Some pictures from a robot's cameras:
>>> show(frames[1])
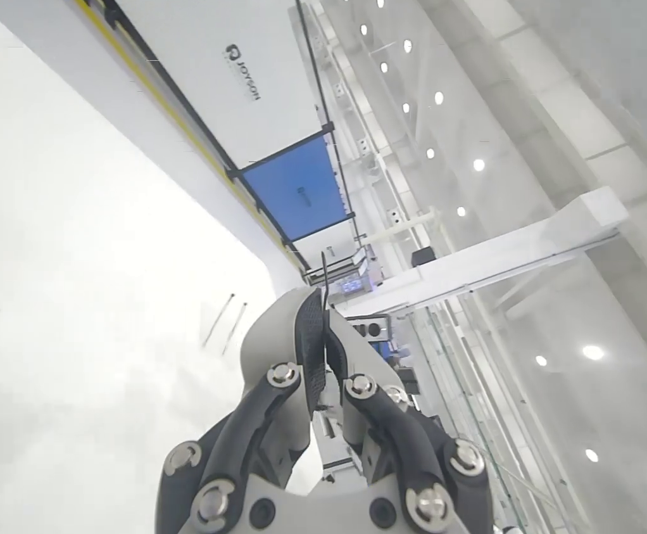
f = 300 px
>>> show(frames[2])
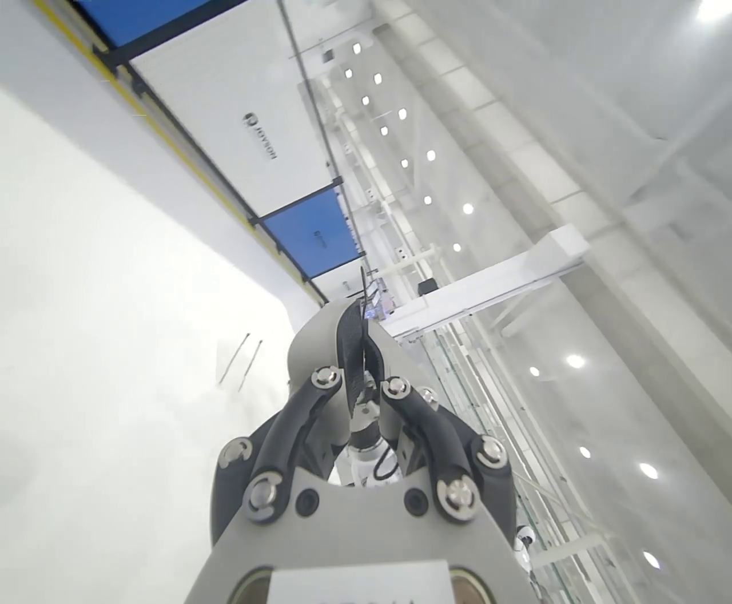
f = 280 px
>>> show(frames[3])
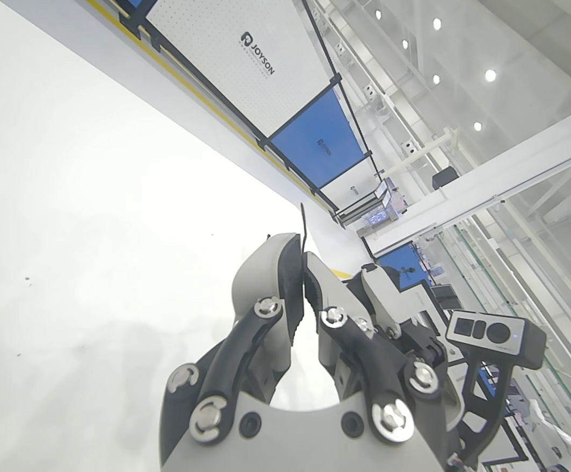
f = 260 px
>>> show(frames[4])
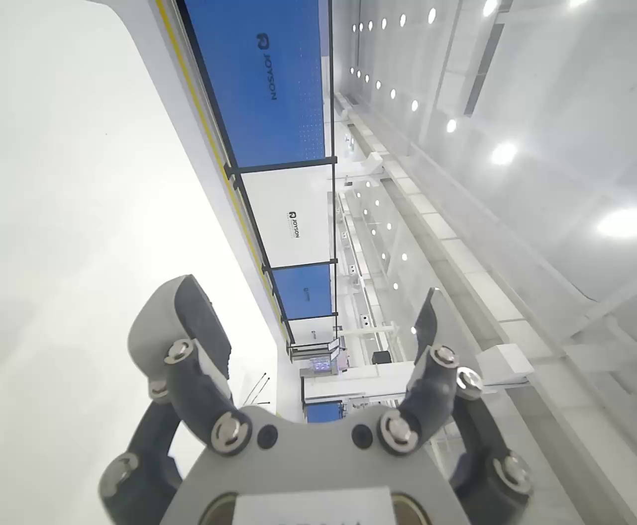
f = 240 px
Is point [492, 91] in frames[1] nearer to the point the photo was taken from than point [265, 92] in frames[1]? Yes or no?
no
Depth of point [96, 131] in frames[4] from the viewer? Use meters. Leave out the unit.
0.22
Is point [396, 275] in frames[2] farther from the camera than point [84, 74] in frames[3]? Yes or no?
yes
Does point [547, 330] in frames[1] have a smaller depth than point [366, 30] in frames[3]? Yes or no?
yes
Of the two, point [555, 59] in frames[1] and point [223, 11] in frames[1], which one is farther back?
point [555, 59] in frames[1]
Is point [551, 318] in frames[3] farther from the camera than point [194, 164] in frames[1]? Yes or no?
yes
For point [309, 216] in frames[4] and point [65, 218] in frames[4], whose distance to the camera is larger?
point [309, 216] in frames[4]
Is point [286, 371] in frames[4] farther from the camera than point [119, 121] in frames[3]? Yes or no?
yes
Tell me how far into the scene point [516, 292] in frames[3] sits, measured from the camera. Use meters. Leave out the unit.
3.92
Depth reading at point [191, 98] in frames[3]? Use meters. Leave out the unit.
1.88
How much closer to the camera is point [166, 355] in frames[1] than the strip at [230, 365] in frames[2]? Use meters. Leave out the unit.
0.12
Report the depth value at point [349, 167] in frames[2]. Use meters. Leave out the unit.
5.85
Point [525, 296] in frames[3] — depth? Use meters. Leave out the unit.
3.86
